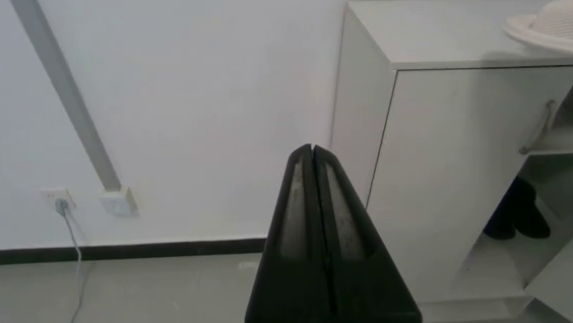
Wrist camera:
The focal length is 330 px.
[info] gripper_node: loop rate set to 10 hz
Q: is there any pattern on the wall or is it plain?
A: no pattern, just plain
Q: how far is it the shelf at [571, 138] to the black slippers at [515, 212]
A: The 3D distance between the shelf at [571, 138] and the black slippers at [515, 212] comes to 17.3 centimeters.
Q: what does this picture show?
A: it shows a room with a white wall, a plugged-in outlet, and a white cabinet holding something black inside, with a black gripper in front.
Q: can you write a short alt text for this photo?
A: a black gripper points toward a white wall and a white cabinet with its lower part open.
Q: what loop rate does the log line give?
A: 10 hz
Q: Who's farther from the camera here, the black slippers at [515, 212] or the shelf at [571, 138]?
A: In terms of distance to the camera, between the black slippers at [515, 212] and the shelf at [571, 138] the larger belongs to the black slippers.
